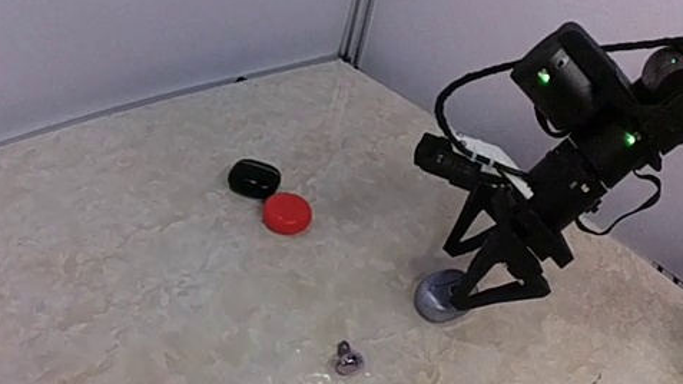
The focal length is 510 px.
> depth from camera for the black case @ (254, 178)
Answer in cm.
52.7cm
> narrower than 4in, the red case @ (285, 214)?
Yes
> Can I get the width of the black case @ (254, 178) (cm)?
5.4cm
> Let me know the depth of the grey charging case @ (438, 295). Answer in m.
0.433m
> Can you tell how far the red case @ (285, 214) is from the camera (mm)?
494mm
